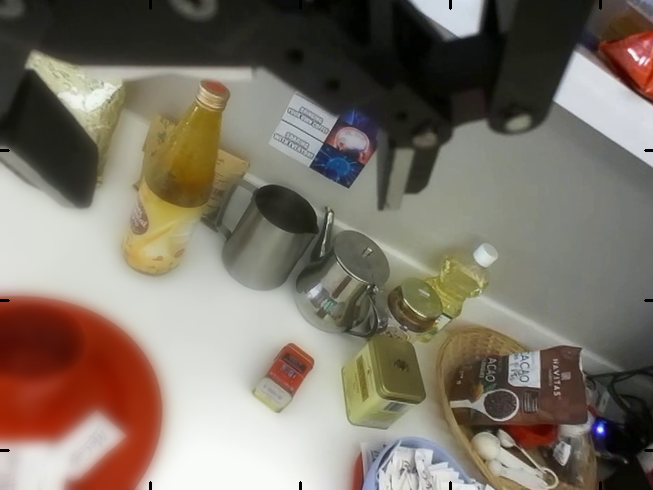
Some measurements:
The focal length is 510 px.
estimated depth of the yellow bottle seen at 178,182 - 23.5 inches
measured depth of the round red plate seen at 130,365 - 23.1 inches
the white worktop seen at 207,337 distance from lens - 26.3 inches
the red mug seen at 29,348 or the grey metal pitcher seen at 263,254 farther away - the grey metal pitcher
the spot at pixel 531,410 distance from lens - 28.4 inches
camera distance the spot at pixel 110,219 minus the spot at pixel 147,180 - 4.2 inches
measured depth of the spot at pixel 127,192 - 30.1 inches
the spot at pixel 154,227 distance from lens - 24.6 inches
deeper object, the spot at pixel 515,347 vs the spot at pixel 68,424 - the spot at pixel 515,347
